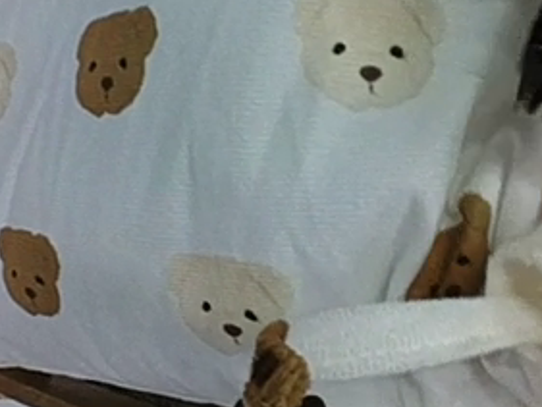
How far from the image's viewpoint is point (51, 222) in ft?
0.697

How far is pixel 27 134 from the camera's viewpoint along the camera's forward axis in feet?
0.730

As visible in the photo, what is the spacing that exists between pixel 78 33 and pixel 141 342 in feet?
0.348

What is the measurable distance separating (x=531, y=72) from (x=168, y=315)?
0.120 meters

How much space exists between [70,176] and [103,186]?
0.016 m

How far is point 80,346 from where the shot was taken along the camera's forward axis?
0.724 ft

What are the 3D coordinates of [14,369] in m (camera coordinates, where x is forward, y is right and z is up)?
(0.301, -0.124, -0.085)

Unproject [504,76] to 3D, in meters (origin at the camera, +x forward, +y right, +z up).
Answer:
(0.144, 0.054, 0.028)

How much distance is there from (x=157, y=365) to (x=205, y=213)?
58mm

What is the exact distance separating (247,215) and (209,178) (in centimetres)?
1.7

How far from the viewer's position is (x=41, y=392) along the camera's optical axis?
0.938 ft

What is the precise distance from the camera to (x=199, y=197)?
0.585ft

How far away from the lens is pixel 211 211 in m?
0.176

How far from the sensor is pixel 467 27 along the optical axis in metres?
0.149

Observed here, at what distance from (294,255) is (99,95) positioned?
0.291 ft

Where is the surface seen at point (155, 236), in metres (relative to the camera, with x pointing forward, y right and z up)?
(0.187, -0.033, -0.010)

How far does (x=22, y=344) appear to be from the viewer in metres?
0.243

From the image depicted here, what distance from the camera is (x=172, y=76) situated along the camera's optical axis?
0.187 meters
